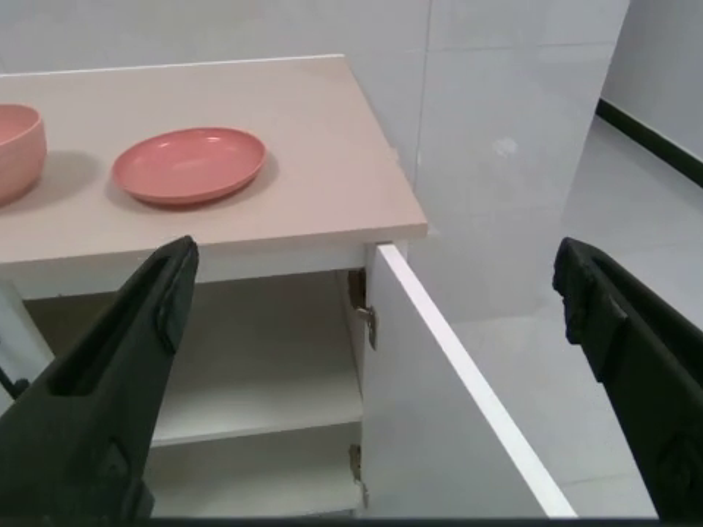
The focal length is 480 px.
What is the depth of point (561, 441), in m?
1.076
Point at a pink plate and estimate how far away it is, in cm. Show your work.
Pixel: (191, 166)
Opposite edges: (115, 178), (263, 154)
Span in pixels = sqrt((263 - 115)^2 + (178 - 154)^2) = 150 px
Actual span ≈ 16.3 cm
Depth = focal length * actual span / span in pixels = 480 * 16.3 / 150 = 52.2 cm
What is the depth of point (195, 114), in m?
0.692
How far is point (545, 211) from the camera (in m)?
1.292
